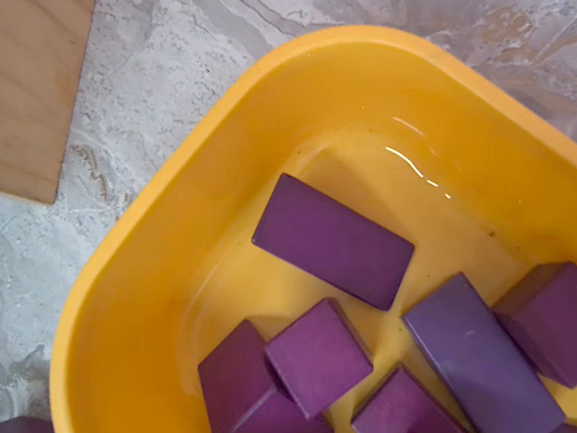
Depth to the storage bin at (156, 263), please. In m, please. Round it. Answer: 0.17
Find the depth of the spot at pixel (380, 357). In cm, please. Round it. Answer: 19
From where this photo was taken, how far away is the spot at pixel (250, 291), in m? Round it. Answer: 0.20
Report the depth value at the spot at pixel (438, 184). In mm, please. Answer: 189
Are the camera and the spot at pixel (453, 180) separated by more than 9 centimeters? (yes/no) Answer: Yes.
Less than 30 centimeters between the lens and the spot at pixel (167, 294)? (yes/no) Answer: Yes.
